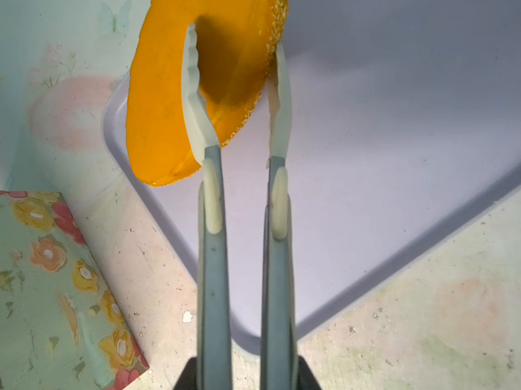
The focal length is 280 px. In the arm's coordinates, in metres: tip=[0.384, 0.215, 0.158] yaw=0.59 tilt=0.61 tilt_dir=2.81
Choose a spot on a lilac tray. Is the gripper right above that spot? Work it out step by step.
Lilac tray: at (442, 122)
Spot straight below the gripper: (308, 278)
Error right in the picture ≈ 0.089 m
Error up in the picture ≈ 0.105 m
Picture right, in the arm's axes = (cos(yaw), sin(yaw)) = (cos(0.59), sin(0.59)) = (0.831, 0.556)
Picture up, in the arm's axes = (-sin(yaw), cos(yaw)) = (-0.556, 0.831)
Move = error right × picture right + error up × picture up = 0.089 × (0.831, 0.556) + 0.105 × (-0.556, 0.831) = (0.016, 0.137) m
Target = tip + move = (0.384, 0.215) + (0.016, 0.137) = (0.400, 0.352) m
Distance to move = √(0.016² + 0.137²) = 0.138 m
Lined up (within 0.02 m)? 0.138 ≥ 0.02, so no
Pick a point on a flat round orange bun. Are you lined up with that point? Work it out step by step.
Flat round orange bun: at (165, 92)
Spot straight below the gripper: (308, 278)
Error right in the picture ≈ -0.062 m
Error up in the picture ≈ 0.112 m
Picture right, in the arm's axes = (cos(yaw), sin(yaw)) = (cos(0.59), sin(0.59)) = (0.831, 0.556)
Picture up, in the arm's axes = (-sin(yaw), cos(yaw)) = (-0.556, 0.831)
Move = error right × picture right + error up × picture up = -0.062 × (0.831, 0.556) + 0.112 × (-0.556, 0.831) = (-0.114, 0.059) m
Target = tip + move = (0.384, 0.215) + (-0.114, 0.059) = (0.270, 0.274) m
Distance to move = √((-0.114)² + 0.059²) = 0.128 m
Lined up (within 0.02 m)? 0.128 ≥ 0.02, so no
